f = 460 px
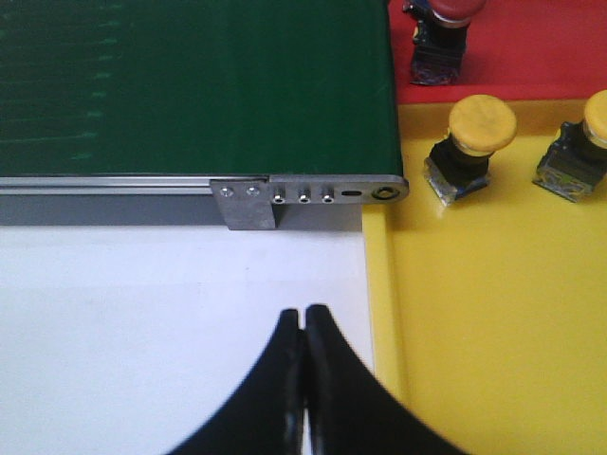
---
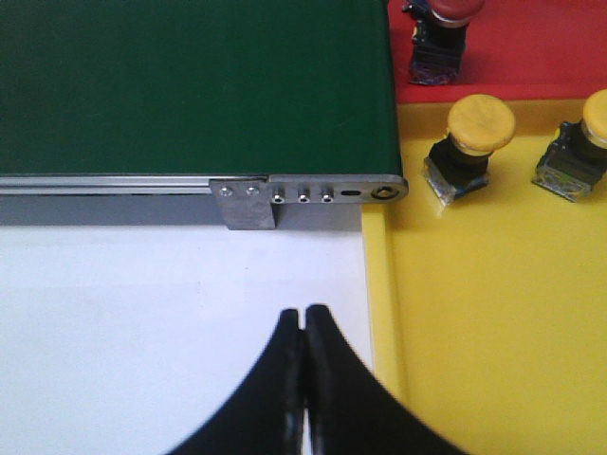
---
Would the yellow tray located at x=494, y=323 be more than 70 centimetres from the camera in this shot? No
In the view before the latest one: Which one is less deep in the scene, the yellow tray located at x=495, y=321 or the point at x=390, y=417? The point at x=390, y=417
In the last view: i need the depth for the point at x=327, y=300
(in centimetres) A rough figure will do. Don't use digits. Thirty-one centimetres
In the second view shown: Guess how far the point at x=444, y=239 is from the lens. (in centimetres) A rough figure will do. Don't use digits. Thirty-two centimetres
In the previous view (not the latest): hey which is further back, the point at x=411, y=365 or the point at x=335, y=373 The point at x=411, y=365
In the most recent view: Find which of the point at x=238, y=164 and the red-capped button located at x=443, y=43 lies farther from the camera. The red-capped button located at x=443, y=43
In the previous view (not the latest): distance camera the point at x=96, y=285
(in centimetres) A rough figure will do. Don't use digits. Thirty-two centimetres
